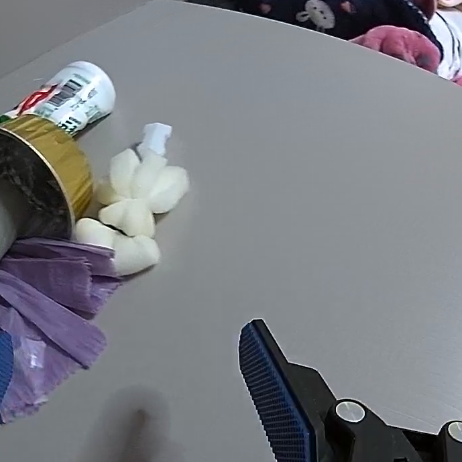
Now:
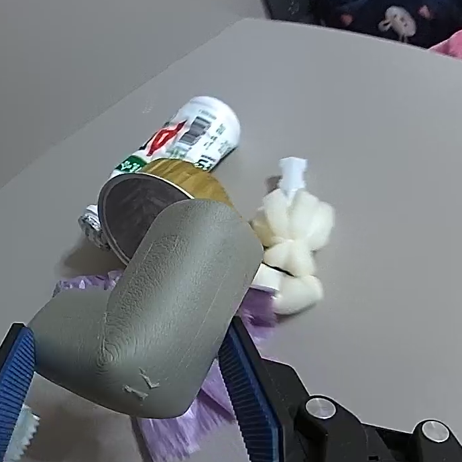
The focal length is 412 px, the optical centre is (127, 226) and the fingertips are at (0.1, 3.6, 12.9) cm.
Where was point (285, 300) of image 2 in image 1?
[121, 261]
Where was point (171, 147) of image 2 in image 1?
[39, 107]
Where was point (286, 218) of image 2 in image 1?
[130, 177]
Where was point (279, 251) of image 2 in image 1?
[115, 209]
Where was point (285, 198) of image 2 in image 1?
[137, 159]
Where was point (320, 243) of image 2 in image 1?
[165, 206]
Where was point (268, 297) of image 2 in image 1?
[108, 259]
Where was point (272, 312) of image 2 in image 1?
[113, 273]
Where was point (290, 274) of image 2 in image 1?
[123, 233]
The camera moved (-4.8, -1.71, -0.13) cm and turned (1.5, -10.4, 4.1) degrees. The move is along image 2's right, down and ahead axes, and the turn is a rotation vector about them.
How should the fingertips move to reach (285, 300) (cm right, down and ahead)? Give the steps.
In image 1: (121, 261)
Lens distortion: too large to triangulate
Depth ≈ 19.0 cm
Right of the camera ≈ 7.8 cm
Down from the camera ≈ 3.7 cm
From the fingertips = (right, down, depth) - fingertips = (7.8, 3.7, 19.0) - (0.1, 3.6, 12.9) = (7.7, 0.1, 6.1) cm
Between the fingers? no
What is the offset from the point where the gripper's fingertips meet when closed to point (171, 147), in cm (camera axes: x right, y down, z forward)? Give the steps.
In image 1: (39, 107)
Lens distortion: too large to triangulate
Depth ≈ 29.3 cm
Right of the camera = (x - centre x) × depth / focal length = (171 - 127) × 29.3 / 412 = 3.1 cm
Down from the camera = (y - centre y) × depth / focal length = (147 - 226) × 29.3 / 412 = -5.6 cm
From the fingertips = (right, down, depth) - fingertips = (3.1, -5.6, 29.3) - (0.1, 3.6, 12.9) = (3.0, -9.2, 16.4) cm
Between the fingers? no
